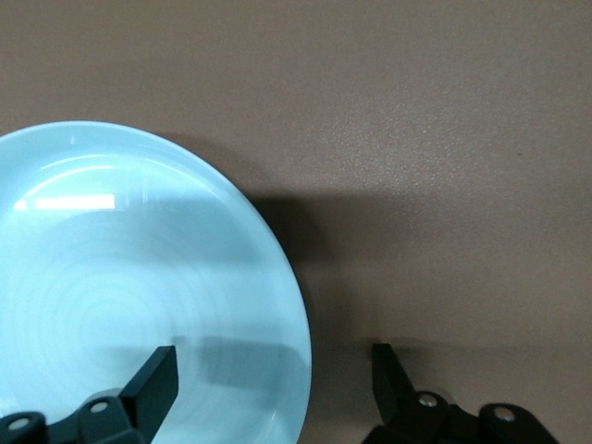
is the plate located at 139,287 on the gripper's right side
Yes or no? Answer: no
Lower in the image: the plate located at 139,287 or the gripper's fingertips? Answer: the gripper's fingertips
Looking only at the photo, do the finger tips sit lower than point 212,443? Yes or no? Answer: no
